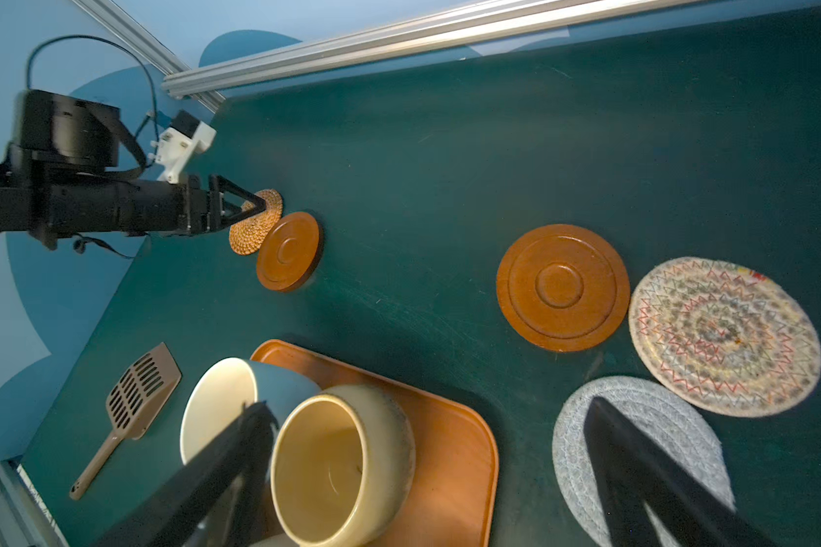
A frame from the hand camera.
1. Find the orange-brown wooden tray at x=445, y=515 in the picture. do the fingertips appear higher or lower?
In the picture, the fingertips appear higher than the orange-brown wooden tray at x=445, y=515.
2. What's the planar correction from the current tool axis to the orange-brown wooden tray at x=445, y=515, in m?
Go 0.023m right and 0.223m down.
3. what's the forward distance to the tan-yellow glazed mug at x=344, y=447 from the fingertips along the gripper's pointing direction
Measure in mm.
125mm ahead.
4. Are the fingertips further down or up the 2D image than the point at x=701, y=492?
The fingertips are further up in the 2D image.
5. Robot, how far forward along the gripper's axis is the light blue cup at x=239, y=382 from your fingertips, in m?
Looks like 0.152m.
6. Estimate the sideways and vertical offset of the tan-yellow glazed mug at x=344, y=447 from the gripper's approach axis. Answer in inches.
Move 2.6in left and 8.4in down.
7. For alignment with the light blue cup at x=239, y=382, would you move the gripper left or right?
Left!
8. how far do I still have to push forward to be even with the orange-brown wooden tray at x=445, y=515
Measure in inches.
3.1in along the approach axis.
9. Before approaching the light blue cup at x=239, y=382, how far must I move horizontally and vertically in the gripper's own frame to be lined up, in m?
It's 0.162m left and 0.165m down in the gripper's frame.
